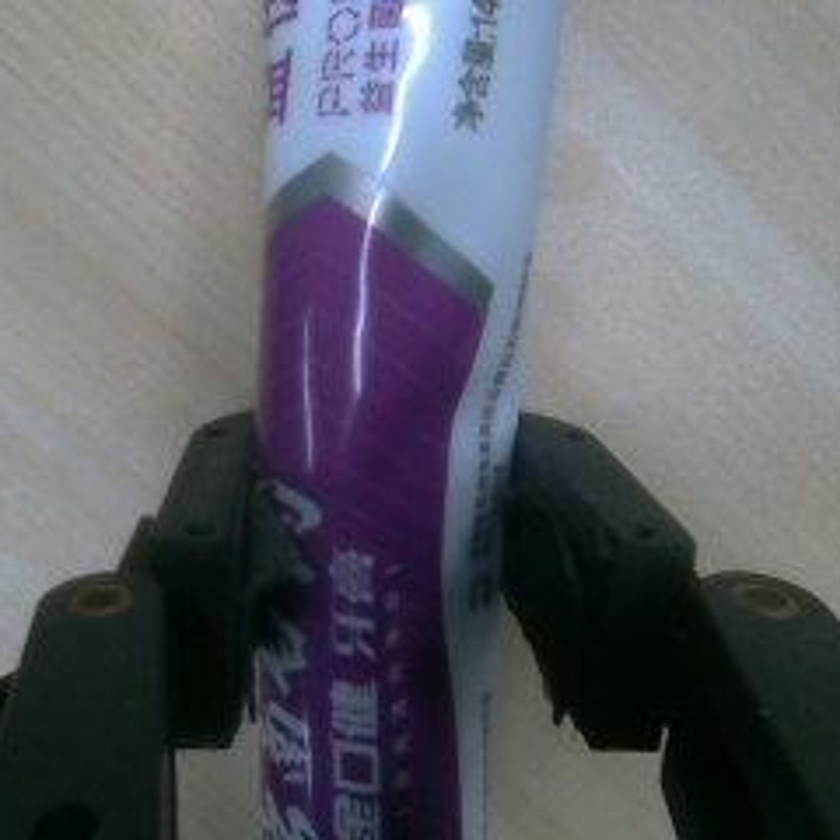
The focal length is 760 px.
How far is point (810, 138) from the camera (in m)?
0.102
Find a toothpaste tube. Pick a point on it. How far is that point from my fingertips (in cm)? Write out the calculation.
Where the fingertips would meet: pixel (373, 464), depth: about 11.2 cm
Toothpaste tube: pixel (411, 78), depth: about 7.1 cm
Ahead = object depth - fingertip depth = 7.1 - 11.2 = -4.1 cm
Right of the fingertips: about 0.0 cm
Down from the fingertips: about -3.8 cm
Distance = sqrt(ahead^2 + right^2 + down^2) = sqrt((-4.1)^2 + 0.0^2 + (-3.8)^2) = 5.6 cm
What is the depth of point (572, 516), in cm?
7.6
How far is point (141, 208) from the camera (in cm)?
10.7
